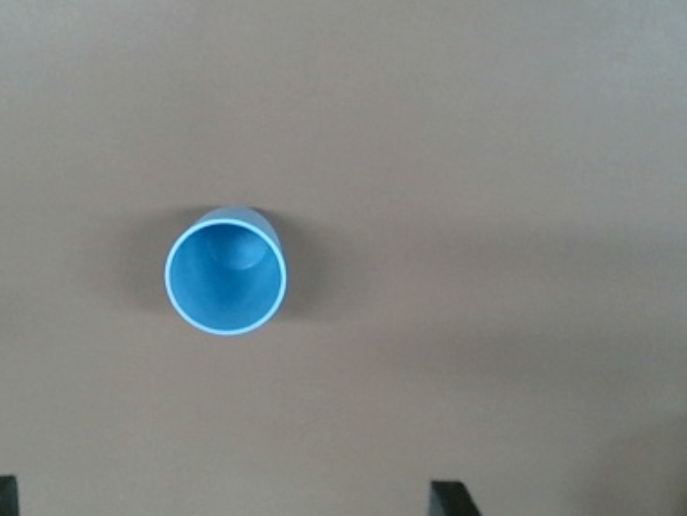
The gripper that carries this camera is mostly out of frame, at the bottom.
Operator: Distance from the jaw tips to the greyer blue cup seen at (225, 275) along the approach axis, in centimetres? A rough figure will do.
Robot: ~38 cm
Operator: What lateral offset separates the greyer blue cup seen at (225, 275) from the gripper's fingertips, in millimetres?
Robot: 25 mm left
